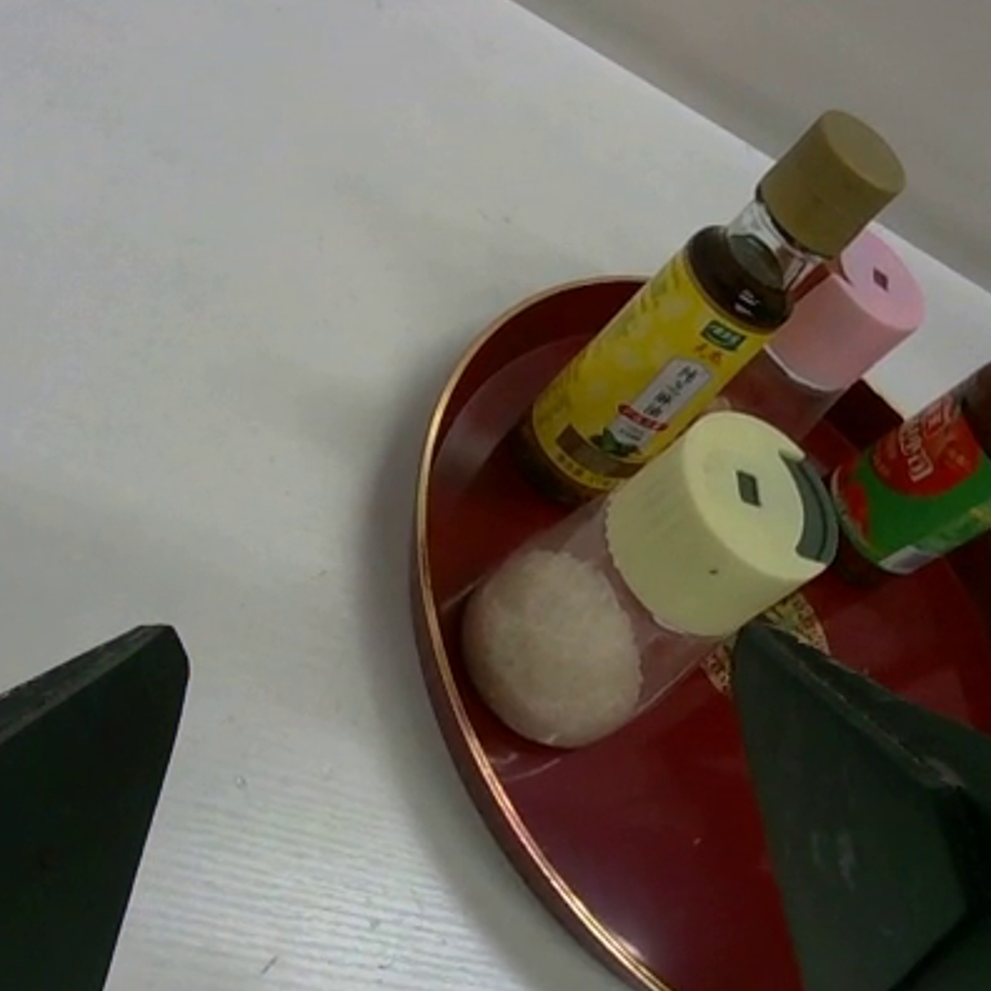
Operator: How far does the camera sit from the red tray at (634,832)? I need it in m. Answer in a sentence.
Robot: Measured from the camera, the red tray at (634,832) is 0.298 m away.
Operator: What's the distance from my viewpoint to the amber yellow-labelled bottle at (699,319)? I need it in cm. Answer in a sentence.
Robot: The distance between the lens and the amber yellow-labelled bottle at (699,319) is 27.5 cm.
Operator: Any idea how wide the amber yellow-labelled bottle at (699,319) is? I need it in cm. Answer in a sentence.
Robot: A gripper closing on the amber yellow-labelled bottle at (699,319) needs an opening of about 3.6 cm.
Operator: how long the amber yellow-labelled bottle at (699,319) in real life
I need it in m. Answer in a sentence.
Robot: Measured along its longest side, the amber yellow-labelled bottle at (699,319) is about 0.150 m.
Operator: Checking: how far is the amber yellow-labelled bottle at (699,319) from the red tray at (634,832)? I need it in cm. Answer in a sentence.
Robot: The distance separating the amber yellow-labelled bottle at (699,319) and the red tray at (634,832) is roughly 15.4 cm.
